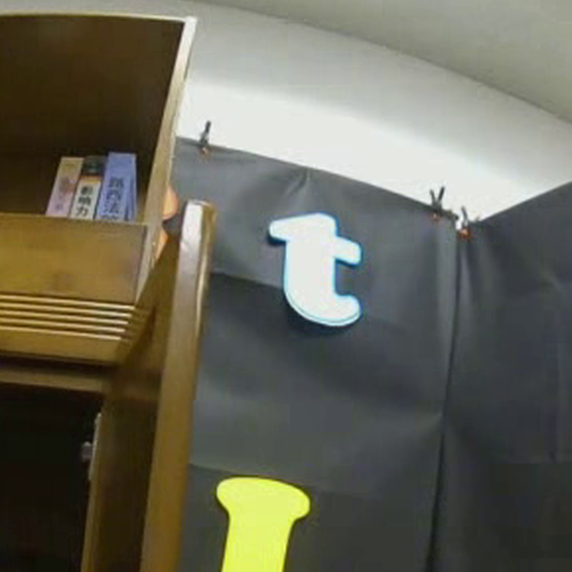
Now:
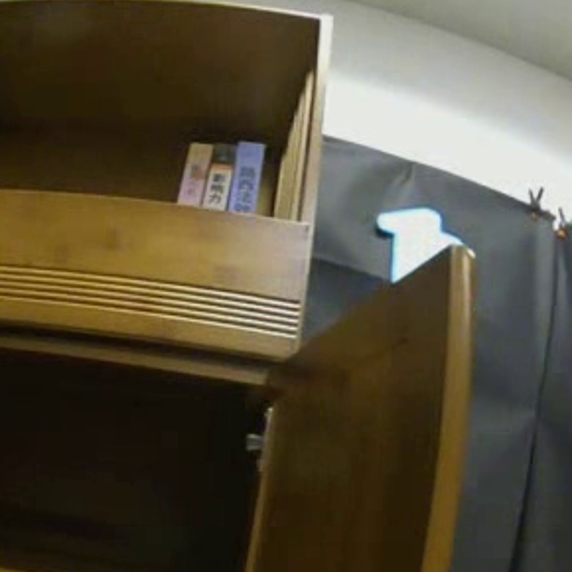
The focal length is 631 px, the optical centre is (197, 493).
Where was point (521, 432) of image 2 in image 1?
[427, 436]
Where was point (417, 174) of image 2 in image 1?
[312, 180]
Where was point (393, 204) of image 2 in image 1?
[286, 211]
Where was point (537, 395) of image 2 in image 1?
[443, 396]
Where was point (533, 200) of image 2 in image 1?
[434, 200]
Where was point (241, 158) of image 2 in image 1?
[111, 169]
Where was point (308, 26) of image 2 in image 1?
[172, 31]
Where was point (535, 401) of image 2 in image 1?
[442, 403]
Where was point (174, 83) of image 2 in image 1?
[48, 99]
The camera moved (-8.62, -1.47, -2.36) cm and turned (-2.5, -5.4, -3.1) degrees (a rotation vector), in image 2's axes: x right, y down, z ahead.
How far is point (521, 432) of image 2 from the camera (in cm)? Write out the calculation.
In image 1: (427, 436)
Lens distortion: too large to triangulate
Depth ~ 119.6 cm
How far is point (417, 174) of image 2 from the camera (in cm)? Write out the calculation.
In image 1: (312, 180)
Lens distortion: too large to triangulate
Depth ~ 125.3 cm
